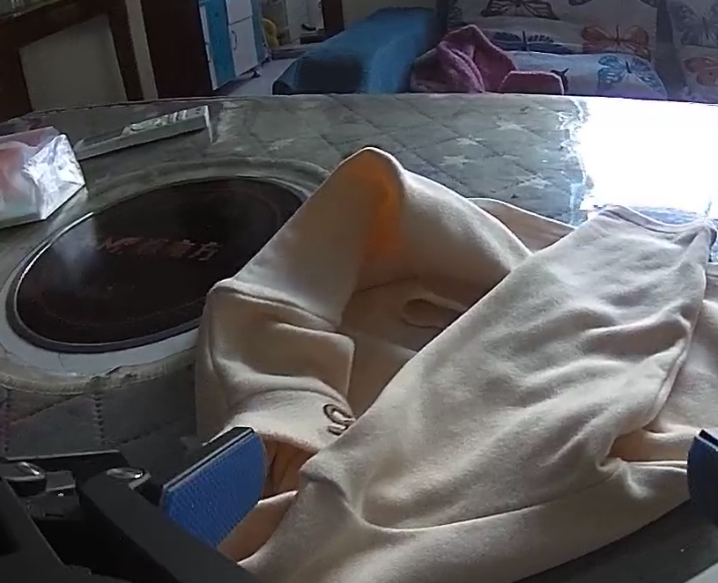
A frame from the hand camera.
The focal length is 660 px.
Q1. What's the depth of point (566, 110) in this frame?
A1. I'd say 58.3 cm.

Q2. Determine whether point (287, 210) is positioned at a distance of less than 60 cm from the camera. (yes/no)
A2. yes

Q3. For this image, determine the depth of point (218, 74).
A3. That's 317.1 cm.

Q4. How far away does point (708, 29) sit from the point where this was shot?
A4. Point (708, 29) sits about 151.8 cm away.

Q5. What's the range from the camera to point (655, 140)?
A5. Somewhere near 50.4 cm.

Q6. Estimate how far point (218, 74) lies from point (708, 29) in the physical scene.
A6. It comes to 239.1 cm.

